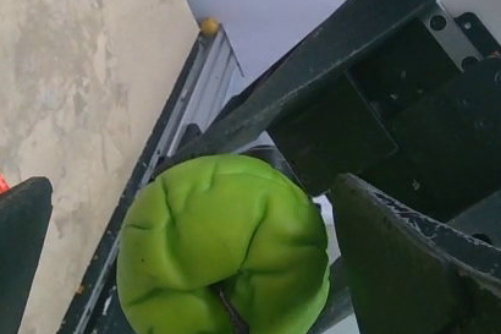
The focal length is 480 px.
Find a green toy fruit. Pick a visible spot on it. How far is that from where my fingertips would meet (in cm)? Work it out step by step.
Where the fingertips would meet: pixel (189, 184), depth ≈ 14.8 cm
Green toy fruit: pixel (225, 280), depth ≈ 13.4 cm
Forward = object depth − fingertip depth = 13.4 − 14.8 = -1.4 cm
Right of the fingertips ≈ 1.1 cm
Down from the fingertips ≈ 2.5 cm
Distance = √(forward² + right² + down²) = √((-1.4)² + 1.1² + 2.5²) = 3.1 cm
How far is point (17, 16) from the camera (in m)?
0.368
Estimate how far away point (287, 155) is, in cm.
22.0
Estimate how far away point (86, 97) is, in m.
0.428
